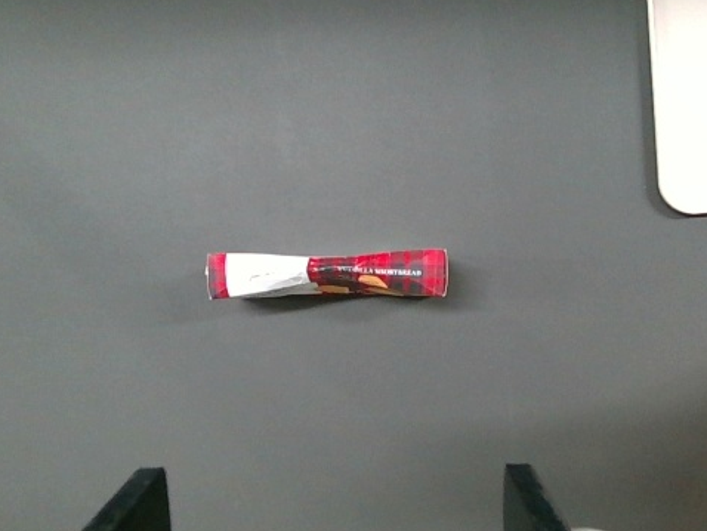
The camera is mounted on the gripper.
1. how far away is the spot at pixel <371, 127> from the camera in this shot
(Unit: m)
around 0.599 m
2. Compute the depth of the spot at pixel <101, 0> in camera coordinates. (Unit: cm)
around 62.1 cm
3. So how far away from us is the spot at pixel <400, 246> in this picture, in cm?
around 59.4 cm
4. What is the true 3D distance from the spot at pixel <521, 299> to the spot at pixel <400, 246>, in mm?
around 137 mm
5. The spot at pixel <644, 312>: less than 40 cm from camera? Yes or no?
no
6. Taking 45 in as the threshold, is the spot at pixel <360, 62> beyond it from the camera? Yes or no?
no
